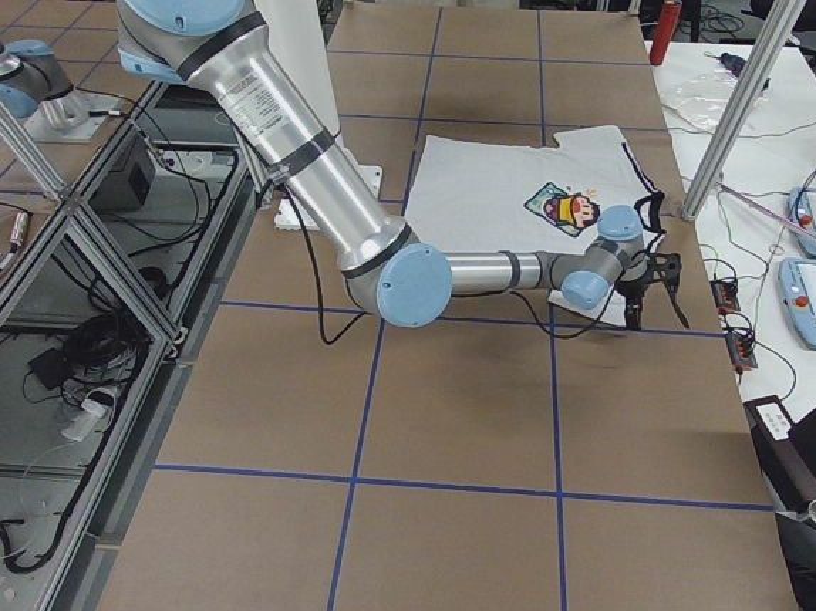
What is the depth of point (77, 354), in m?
1.981
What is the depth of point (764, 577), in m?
0.920
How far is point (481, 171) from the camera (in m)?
1.555
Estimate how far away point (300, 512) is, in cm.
98.5
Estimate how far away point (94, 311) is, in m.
2.109
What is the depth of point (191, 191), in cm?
262.6
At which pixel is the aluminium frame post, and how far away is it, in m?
(779, 22), 1.013 m
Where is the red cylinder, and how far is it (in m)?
(668, 22), 1.979 m
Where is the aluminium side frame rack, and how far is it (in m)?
(104, 267), 1.729 m
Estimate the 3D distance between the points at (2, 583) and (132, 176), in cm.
172.1
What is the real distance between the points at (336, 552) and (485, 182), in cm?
105.7
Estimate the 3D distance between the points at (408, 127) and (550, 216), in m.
0.590
